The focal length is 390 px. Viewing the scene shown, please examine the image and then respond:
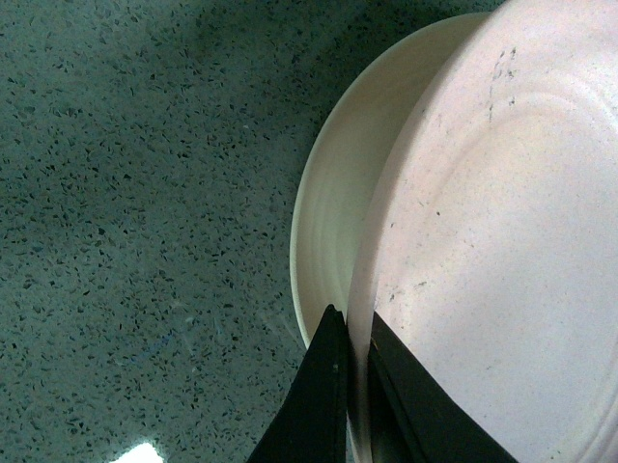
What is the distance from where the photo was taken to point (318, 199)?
0.527ft

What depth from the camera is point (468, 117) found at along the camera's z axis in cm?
11.1

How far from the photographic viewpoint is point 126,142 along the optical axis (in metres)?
0.164

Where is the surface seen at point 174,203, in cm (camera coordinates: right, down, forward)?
(-6.0, -1.5, 17.1)

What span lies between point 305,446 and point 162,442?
5.91 inches

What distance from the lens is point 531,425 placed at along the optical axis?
154 millimetres

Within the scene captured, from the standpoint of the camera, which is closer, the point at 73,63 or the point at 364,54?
the point at 73,63

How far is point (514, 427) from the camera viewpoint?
0.482ft

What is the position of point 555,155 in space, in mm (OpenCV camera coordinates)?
(90, -30, 140)

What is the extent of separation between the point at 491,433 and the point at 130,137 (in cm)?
18.5

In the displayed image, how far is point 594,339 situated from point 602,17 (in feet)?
0.390

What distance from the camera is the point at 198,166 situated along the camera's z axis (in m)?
0.173

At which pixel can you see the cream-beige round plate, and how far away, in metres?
(324,203), 0.164 metres

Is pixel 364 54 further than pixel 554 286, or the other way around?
pixel 364 54

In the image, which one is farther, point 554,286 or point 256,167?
point 256,167

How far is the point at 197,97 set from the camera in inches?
6.76

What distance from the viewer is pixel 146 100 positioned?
0.166 m
